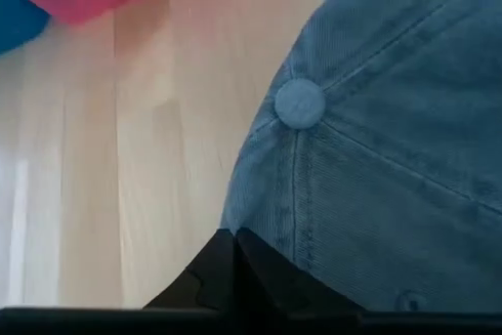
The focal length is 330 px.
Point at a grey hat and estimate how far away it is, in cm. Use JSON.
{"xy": [378, 187], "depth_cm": 12.2}
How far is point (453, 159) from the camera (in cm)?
11.9
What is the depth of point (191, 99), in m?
0.204
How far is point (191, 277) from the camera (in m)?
0.071
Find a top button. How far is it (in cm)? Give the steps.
Pixel: (298, 97)
Endpoints: (275, 103), (325, 103)
Apparent span = 325 - 275 = 50 px
True span ~ 2.0 cm
Distance from the camera = focal length * true span / apparent span = 330 * 2.0 / 50 = 13.2 cm
